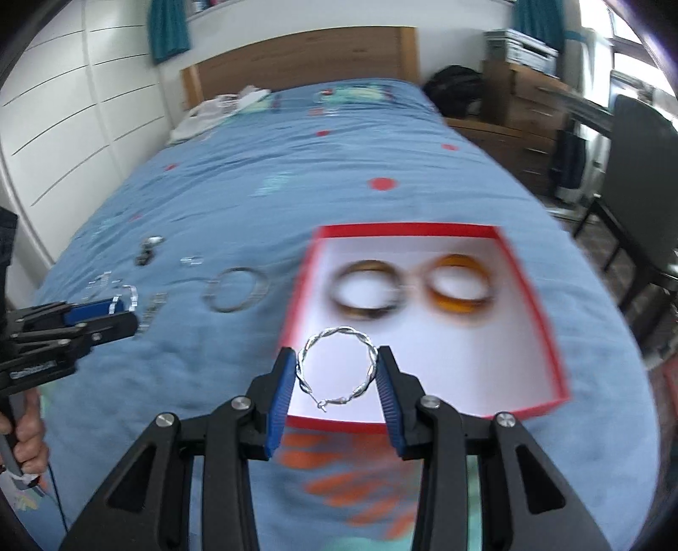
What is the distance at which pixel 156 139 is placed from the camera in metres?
1.340

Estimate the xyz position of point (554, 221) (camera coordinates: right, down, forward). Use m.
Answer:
(0.380, -0.112, 0.322)

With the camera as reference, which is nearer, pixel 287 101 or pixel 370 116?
pixel 370 116

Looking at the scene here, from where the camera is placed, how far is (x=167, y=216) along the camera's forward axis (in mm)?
431

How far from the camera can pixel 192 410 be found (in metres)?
0.179

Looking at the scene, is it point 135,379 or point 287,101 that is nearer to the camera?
point 135,379

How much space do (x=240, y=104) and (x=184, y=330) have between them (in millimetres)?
1319

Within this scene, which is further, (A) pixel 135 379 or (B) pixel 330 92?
(B) pixel 330 92

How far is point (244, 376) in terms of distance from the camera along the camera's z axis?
0.659ft

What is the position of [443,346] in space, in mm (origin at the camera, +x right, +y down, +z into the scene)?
(92, 52, 204)

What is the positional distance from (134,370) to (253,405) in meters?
0.244

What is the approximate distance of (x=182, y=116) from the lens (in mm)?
1435

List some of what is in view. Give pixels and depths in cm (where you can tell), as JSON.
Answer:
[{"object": "matching twisted silver hoop earring", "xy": [373, 352]}, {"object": "amber bangle", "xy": [460, 286]}, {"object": "dark bangle", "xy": [367, 290]}, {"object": "red box", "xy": [305, 271], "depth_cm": 23.3}]

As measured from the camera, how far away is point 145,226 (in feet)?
1.387

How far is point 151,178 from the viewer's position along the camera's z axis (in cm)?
67.5

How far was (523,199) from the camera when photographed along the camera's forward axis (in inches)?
14.28

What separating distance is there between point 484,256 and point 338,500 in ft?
0.891

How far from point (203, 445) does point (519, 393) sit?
217 millimetres
